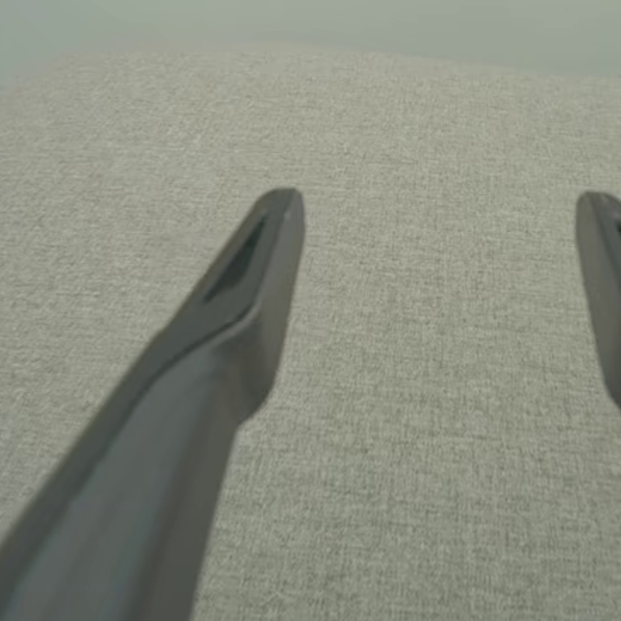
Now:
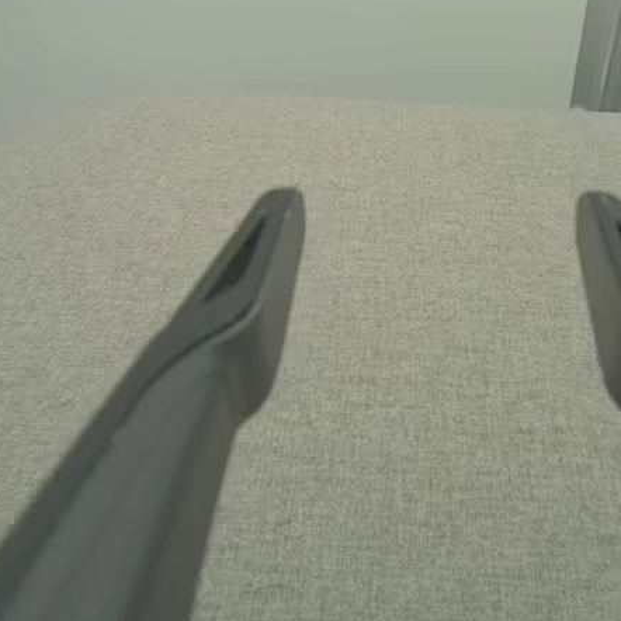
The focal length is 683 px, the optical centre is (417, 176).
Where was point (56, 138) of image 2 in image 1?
[84, 84]
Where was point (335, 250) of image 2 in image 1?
[391, 236]
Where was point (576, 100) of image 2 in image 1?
out of view
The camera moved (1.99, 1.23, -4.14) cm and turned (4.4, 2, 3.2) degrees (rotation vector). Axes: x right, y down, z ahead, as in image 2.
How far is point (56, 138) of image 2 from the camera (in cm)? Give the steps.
Same point in image 1: (84, 84)
Lens distortion: small
Corrected for the turn = (84, 84) rotated by (-4.4, -2, -3.2) degrees = (53, 155)
Disparity in y = 155 - 138 = 17 px
Pixels from centre = 155 - 176 = -21 px
Depth = (focal length * move down - pixels from centre * move ahead) / disparity = (683 * 1.23 - (-21) * (-4.14)) / 17 = (840.09 - 86.94) / 17 = 753.15 / 17 = 44.3 cm
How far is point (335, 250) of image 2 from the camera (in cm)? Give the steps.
Same point in image 1: (391, 236)
Lens distortion: small
Corrected for the turn = (391, 236) rotated by (-4.4, -2, -3.2) degrees = (372, 292)
Disparity in y = 292 - 250 = 42 px
Pixels from centre = 292 - 176 = 116 px
Depth = (focal length * move down - pixels from centre * move ahead) / disparity = (683 * 1.23 - 116 * (-4.14)) / 42 = (840.09 - (-480.24)) / 42 = 1320.33 / 42 = 31.4 cm
